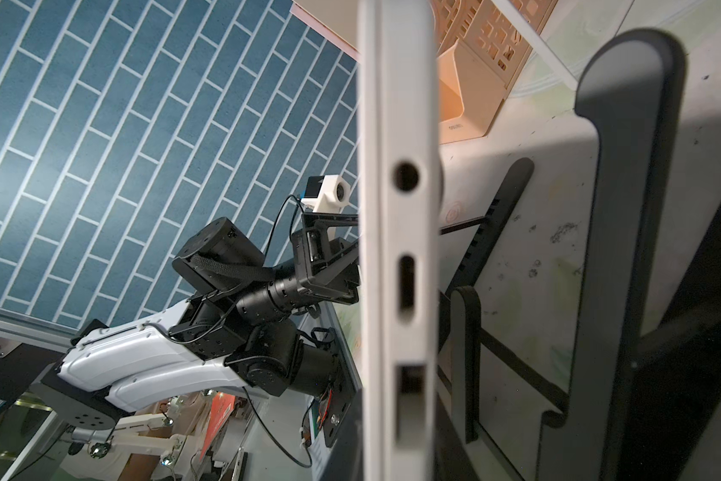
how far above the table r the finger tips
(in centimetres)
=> 13.8
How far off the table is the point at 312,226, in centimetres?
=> 15.8
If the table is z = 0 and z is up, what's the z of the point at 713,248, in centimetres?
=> 0.0
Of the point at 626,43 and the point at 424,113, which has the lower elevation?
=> point at 626,43
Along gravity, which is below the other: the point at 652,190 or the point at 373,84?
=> point at 652,190
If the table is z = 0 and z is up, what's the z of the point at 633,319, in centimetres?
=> 8.0
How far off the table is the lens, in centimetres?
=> 19.7
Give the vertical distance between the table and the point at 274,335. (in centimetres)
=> 11.9
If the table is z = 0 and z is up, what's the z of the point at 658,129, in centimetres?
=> 11.2
